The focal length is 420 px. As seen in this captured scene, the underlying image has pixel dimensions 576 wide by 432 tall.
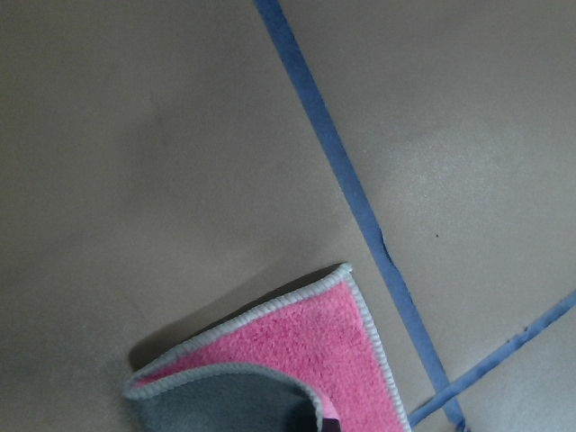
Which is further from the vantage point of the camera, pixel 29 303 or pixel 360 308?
pixel 360 308

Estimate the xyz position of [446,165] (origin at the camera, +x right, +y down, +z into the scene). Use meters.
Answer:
(0.084, -0.028, 0.223)

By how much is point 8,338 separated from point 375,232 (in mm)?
172

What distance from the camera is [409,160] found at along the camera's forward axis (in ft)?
0.707

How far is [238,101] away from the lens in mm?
185

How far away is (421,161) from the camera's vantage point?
21.8cm

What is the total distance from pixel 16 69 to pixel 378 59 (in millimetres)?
154

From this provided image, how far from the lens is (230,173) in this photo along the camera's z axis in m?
0.189

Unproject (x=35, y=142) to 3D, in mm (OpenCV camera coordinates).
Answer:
(-100, -30, 164)

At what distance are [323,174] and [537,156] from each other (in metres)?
0.132

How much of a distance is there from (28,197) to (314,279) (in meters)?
0.131

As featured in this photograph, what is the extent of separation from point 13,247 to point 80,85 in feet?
0.230

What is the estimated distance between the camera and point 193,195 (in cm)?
18.6

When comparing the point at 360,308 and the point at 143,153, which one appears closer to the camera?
the point at 143,153

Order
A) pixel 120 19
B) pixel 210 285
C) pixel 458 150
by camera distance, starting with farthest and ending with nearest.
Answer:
pixel 458 150, pixel 210 285, pixel 120 19

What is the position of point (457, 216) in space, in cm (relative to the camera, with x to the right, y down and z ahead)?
(9.3, -0.1, 23.0)

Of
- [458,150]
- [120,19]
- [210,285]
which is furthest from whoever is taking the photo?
[458,150]

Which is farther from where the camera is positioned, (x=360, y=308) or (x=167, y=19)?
(x=360, y=308)

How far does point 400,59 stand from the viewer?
205 millimetres

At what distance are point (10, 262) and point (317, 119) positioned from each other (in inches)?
5.68

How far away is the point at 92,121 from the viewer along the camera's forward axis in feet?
0.556

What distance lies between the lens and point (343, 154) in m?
0.204

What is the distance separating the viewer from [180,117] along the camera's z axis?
179 millimetres
